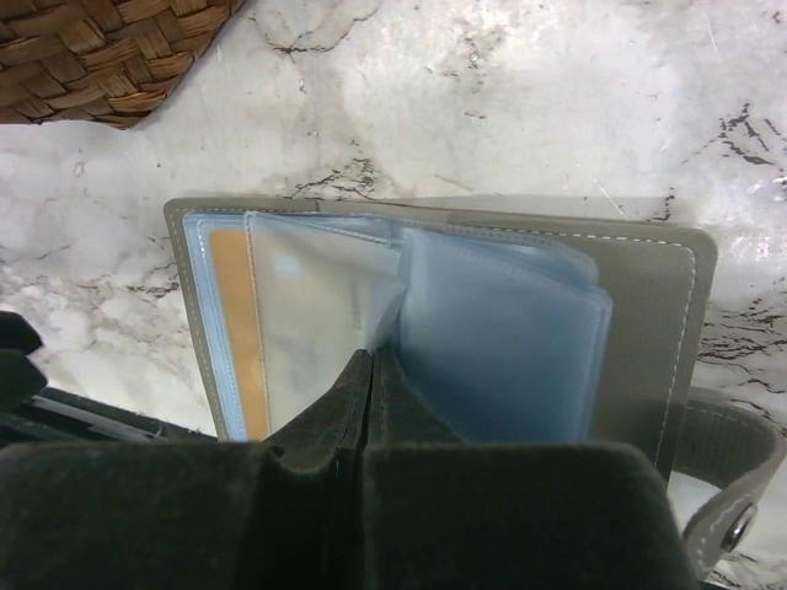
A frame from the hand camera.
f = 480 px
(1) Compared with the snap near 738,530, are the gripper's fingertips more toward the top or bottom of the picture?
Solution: Top
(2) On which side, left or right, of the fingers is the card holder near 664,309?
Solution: Right
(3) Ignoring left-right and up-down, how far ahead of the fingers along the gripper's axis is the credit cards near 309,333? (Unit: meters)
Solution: 0.012 m
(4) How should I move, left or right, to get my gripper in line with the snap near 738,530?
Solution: Right
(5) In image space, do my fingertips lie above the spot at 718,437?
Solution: Yes
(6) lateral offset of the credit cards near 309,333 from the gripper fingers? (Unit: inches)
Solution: Left by 0.9 in
